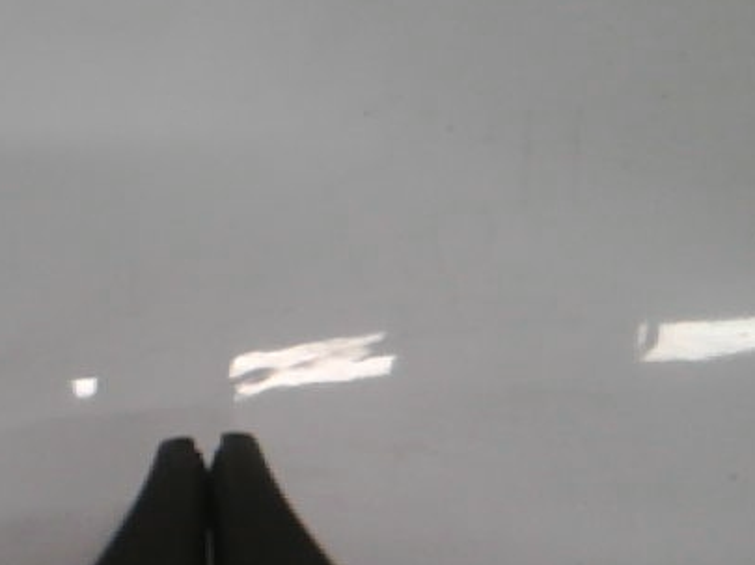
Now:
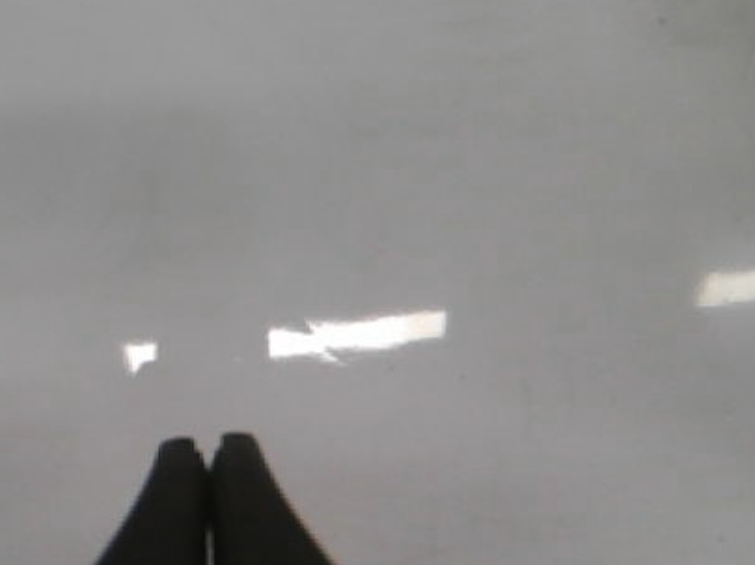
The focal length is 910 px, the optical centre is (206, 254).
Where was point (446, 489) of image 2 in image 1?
[421, 292]
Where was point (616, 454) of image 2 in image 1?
[619, 260]
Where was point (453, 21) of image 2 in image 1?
out of view
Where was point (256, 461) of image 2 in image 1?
on the gripper
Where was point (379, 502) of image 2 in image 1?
[342, 303]
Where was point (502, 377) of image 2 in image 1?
[493, 165]
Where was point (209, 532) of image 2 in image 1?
on the gripper
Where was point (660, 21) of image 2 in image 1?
out of view
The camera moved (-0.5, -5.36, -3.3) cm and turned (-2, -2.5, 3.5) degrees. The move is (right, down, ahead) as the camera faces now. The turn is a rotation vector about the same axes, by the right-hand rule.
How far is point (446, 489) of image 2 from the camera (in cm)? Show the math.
Match in image 1: (421, 292)
Lens distortion: small
Corrected for the turn = (421, 292) rotated by (2, 2.5, -3.5) degrees = (464, 246)
Disparity in y = 246 - 489 = -243 px
Pixels from centre = 246 - 254 = -8 px
Depth = (focal length * move down - pixels from centre * move ahead) / disparity = (910 * (-5.36) - (-8) * (-3.3)) / (-243) = (-4877.6 - 26.4) / (-243) = -4904 / (-243) = 20.2 cm
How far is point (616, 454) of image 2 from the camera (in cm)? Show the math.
Match in image 1: (619, 260)
Lens distortion: small
Corrected for the turn = (619, 260) rotated by (2, 2.5, -3.5) degrees = (667, 201)
Disparity in y = 201 - 454 = -253 px
Pixels from centre = 201 - 254 = -53 px
Depth = (focal length * move down - pixels from centre * move ahead) / disparity = (910 * (-5.36) - (-53) * (-3.3)) / (-253) = (-4877.6 - 174.9) / (-253) = -5052.5 / (-253) = 20.0 cm
